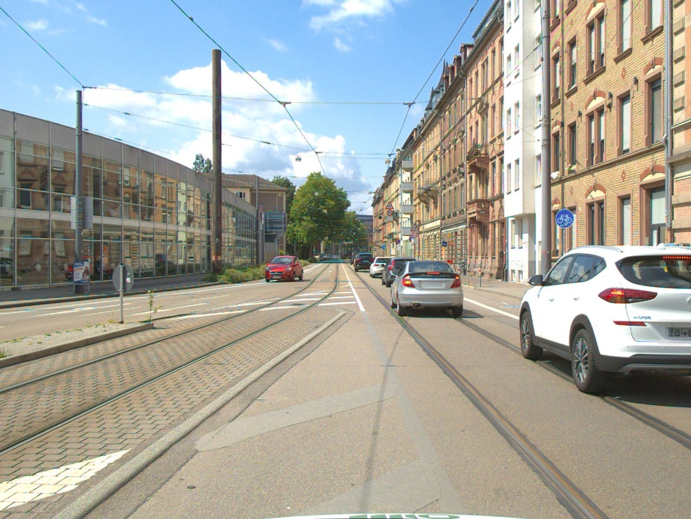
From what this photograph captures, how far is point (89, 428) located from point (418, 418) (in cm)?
306

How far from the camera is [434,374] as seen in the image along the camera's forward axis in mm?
9233

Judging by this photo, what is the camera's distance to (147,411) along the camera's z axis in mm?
7134

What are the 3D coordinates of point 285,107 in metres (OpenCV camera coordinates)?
(-1.63, -3.91, 18.98)

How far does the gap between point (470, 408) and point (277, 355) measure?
4.40m

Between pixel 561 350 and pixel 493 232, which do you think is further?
pixel 493 232

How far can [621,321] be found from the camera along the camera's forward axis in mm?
7172

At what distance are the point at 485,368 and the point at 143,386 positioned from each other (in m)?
4.54

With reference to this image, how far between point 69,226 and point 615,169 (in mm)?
25450

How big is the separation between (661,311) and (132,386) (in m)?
6.05

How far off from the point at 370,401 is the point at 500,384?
1.91 meters

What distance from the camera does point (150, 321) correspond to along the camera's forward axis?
55.6 feet

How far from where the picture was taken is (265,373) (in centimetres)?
905

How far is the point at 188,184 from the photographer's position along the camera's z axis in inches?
1883

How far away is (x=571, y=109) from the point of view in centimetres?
2884

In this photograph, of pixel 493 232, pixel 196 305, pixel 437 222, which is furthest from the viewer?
pixel 437 222

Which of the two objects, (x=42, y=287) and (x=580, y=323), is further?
(x=42, y=287)

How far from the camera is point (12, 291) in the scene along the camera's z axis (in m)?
29.6

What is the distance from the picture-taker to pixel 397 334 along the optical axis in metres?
14.0

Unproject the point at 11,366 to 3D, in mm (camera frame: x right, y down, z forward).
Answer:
(-4746, 1443, 10088)

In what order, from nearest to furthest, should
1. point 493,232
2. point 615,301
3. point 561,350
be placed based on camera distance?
point 615,301 → point 561,350 → point 493,232

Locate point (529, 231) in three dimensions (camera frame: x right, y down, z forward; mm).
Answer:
(9396, -1358, 35334)

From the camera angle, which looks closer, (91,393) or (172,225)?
(91,393)
